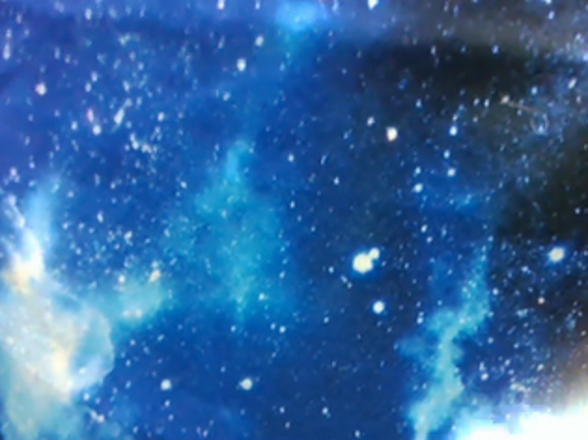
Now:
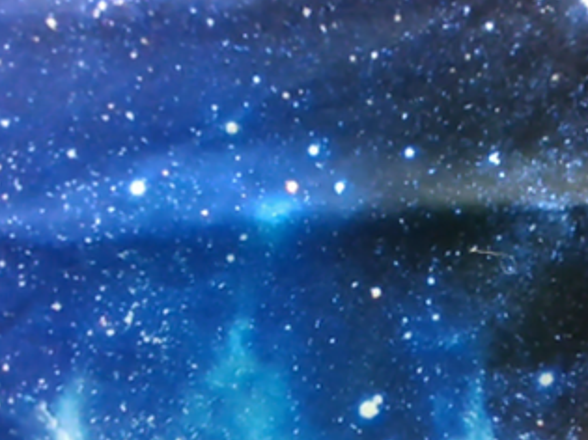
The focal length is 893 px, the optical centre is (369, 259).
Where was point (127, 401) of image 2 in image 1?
[105, 211]
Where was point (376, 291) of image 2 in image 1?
[392, 133]
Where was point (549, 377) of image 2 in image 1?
[560, 253]
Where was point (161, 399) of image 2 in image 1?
[142, 216]
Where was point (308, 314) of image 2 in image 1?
[315, 146]
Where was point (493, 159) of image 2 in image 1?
out of view
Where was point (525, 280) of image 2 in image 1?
[554, 143]
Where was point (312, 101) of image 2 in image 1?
out of view
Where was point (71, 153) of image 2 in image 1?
out of view
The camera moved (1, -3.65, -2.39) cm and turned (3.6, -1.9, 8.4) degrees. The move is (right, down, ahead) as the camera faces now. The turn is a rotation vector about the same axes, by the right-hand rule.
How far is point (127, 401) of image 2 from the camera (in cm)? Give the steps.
Same point in image 1: (105, 211)
Lens distortion: small
With the camera's turn undone = (105, 211) rotated by (-3.6, 1.9, -8.4) degrees = (137, 304)
Disparity in y = 304 - 401 = -97 px
Pixels from centre = 304 - 259 = 45 px
Depth = (focal length · move down - pixels from centre · move ahead) / disparity = (893 · (-3.65) - 45 · (-2.39)) / (-97) = (-3259.45 - (-107.55)) / (-97) = -3151.9 / (-97) = 32.5 cm
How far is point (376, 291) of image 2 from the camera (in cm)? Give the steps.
Same point in image 1: (392, 133)
Lens distortion: small
With the camera's turn undone = (392, 133) rotated by (-3.6, 1.9, -8.4) degrees = (407, 185)
Disparity in y = 185 - 291 = -106 px
Pixels from centre = 185 - 259 = -74 px
Depth = (focal length · move down - pixels from centre · move ahead) / disparity = (893 · (-3.65) - (-74) · (-2.39)) / (-106) = (-3259.45 - 176.86) / (-106) = -3436.31 / (-106) = 32.4 cm
